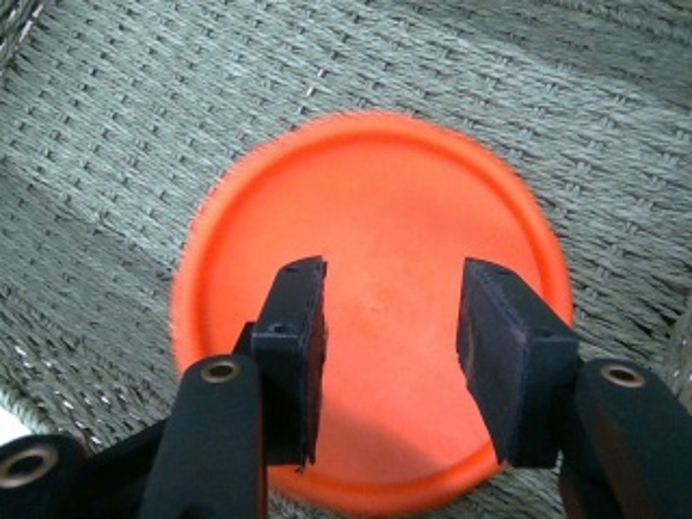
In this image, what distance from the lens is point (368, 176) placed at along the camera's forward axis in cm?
19.1

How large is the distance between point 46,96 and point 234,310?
196mm

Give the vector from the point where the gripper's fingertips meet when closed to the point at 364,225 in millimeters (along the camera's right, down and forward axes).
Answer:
(-1, -20, 78)

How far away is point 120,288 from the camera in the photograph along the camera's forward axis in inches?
9.44

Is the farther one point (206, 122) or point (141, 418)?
point (206, 122)

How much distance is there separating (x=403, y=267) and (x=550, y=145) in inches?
3.29

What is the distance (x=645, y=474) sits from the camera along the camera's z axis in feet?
0.163

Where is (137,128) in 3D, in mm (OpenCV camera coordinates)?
(-113, -71, 254)

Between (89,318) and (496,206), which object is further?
(89,318)

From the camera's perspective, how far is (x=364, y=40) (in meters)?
0.229

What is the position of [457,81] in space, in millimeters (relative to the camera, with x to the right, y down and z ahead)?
(51, -81, 214)

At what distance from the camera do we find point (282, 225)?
0.194 meters

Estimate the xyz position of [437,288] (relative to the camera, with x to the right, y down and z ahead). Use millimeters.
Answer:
(36, 11, 183)

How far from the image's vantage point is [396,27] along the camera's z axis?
22.6cm

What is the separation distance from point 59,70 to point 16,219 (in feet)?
0.299

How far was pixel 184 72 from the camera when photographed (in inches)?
9.97

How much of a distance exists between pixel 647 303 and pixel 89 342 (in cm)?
25.4

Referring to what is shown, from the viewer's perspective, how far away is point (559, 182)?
0.645ft

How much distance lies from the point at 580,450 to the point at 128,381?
8.32 inches

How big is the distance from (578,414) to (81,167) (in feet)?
0.898

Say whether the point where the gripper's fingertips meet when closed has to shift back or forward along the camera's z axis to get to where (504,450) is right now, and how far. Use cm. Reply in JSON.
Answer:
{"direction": "back", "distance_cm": 3.5}

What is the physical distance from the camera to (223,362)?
73 mm

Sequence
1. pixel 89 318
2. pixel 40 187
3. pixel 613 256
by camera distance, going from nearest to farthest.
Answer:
1. pixel 613 256
2. pixel 89 318
3. pixel 40 187

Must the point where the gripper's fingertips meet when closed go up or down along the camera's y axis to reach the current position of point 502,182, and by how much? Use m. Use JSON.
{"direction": "up", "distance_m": 0.036}

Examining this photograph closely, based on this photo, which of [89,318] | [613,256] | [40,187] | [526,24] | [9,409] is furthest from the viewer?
[40,187]

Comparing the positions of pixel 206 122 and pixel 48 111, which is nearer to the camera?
pixel 206 122

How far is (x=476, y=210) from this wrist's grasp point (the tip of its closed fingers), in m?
0.087
